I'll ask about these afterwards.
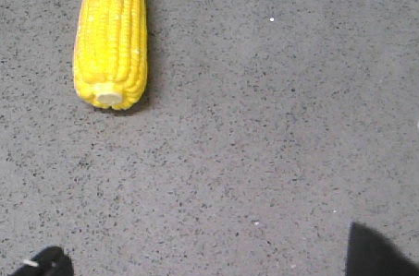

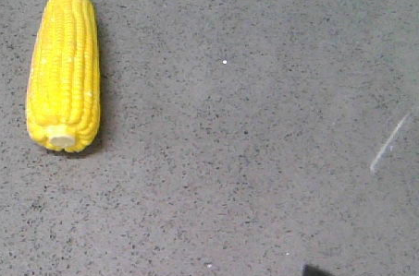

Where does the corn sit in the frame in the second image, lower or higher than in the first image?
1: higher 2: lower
2: lower
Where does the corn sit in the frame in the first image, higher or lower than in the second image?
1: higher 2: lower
1: higher
